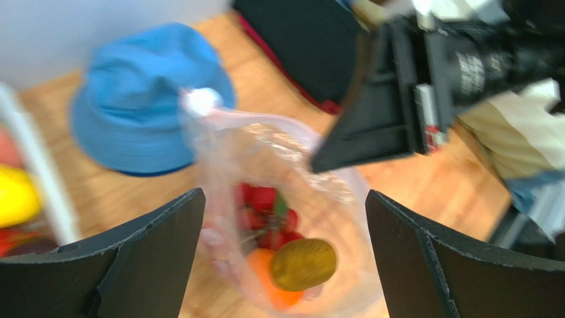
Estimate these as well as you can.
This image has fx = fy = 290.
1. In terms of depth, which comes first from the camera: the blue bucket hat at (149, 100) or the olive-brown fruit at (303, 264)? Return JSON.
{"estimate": "olive-brown fruit"}
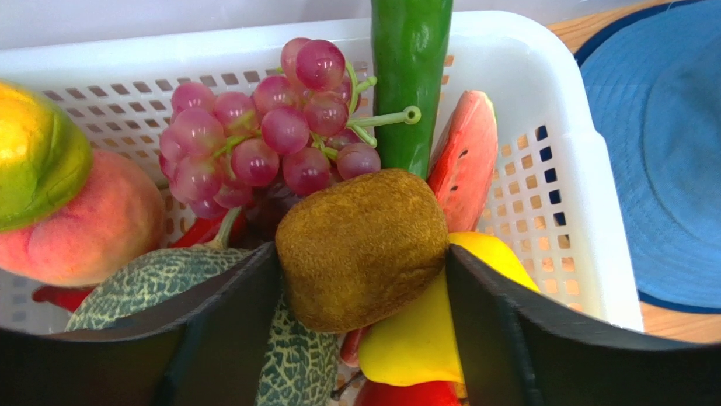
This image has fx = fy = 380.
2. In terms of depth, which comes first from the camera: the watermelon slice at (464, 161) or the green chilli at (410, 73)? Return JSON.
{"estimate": "green chilli"}
